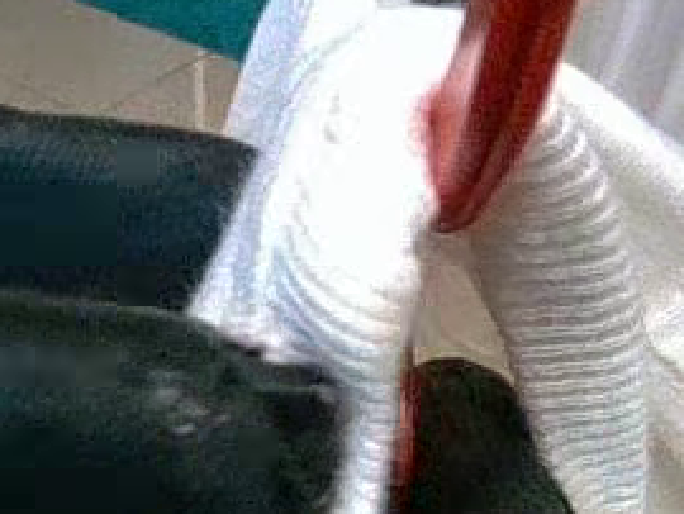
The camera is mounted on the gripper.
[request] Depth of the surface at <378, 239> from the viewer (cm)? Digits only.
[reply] 6.2
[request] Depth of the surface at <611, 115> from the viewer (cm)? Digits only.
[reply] 8.7
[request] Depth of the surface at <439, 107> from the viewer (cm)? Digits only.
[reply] 6.3
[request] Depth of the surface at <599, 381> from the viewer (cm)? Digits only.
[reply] 8.4
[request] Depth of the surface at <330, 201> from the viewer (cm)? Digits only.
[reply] 6.2
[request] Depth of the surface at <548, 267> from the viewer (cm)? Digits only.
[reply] 7.7
